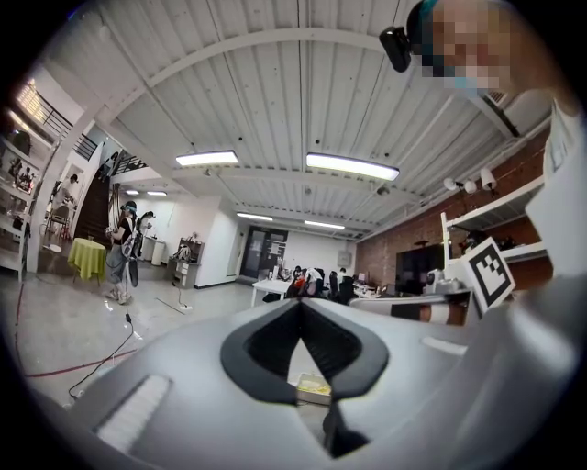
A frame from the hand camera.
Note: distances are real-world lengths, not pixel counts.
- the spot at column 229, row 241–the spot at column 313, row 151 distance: 13.5 ft
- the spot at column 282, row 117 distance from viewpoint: 4.7 ft
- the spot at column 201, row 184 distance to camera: 10.9 ft
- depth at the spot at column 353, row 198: 10.1 ft
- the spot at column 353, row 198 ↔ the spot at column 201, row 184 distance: 13.4 ft
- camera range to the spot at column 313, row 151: 6.3 ft
